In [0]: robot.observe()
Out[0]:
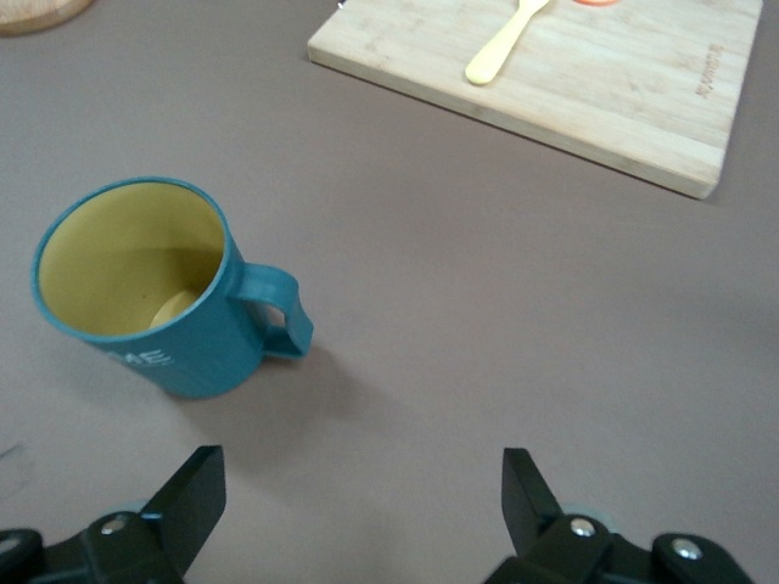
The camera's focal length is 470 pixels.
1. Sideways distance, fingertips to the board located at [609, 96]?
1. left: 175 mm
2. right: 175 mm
2
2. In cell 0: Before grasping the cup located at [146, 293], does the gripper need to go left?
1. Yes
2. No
1
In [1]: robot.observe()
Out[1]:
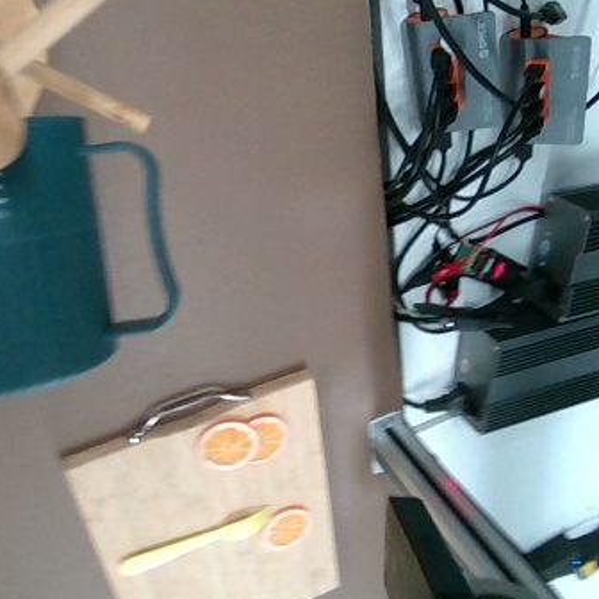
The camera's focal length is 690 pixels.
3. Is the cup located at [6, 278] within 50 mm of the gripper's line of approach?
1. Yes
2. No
2
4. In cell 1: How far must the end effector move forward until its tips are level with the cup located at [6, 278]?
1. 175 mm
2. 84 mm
2
